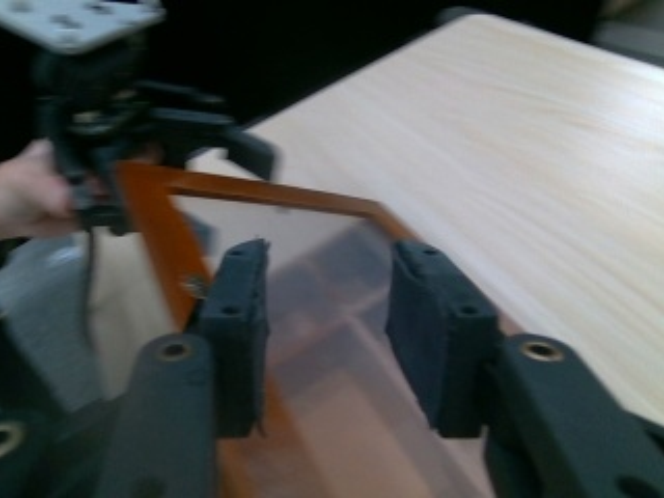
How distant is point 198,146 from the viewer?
11.09 inches

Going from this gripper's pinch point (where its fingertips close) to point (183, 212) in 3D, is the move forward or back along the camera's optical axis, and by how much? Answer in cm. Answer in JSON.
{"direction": "forward", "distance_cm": 11.1}

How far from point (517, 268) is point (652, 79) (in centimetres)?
26.9

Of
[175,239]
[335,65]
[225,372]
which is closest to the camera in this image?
[225,372]

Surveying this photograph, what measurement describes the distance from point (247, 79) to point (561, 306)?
30.08 inches

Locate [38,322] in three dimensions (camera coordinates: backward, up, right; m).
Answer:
(-1.492, -0.260, -1.033)

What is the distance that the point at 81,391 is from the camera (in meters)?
1.28

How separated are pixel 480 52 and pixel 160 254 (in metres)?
0.52

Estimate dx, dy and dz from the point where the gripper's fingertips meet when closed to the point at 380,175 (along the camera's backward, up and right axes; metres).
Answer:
(-0.350, 0.081, 0.050)

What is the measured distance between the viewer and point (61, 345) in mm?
1405

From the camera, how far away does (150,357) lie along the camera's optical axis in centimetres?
6.6

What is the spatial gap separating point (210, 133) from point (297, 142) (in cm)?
26.5

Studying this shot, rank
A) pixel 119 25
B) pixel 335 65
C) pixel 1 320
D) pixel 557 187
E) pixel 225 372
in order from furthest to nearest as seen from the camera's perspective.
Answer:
pixel 335 65 → pixel 1 320 → pixel 557 187 → pixel 119 25 → pixel 225 372

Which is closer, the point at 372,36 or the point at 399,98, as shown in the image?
the point at 399,98

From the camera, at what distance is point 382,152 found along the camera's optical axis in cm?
48.5

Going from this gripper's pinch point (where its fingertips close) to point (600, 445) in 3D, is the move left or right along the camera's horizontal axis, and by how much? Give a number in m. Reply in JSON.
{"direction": "right", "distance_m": 0.033}

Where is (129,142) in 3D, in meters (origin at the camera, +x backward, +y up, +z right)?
(-0.265, 0.065, -0.124)

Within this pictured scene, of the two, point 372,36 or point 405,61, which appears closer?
point 405,61

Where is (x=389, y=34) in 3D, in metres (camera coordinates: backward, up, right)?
(-0.996, 0.469, 0.123)

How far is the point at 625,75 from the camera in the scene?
1.574 ft

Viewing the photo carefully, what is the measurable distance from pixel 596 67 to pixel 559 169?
0.545 ft

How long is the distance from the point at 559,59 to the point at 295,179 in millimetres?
322

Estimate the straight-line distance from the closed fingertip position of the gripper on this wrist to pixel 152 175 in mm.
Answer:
162

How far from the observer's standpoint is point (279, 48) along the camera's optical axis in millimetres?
899

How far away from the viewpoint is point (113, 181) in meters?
0.23

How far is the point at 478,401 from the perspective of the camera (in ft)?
0.27
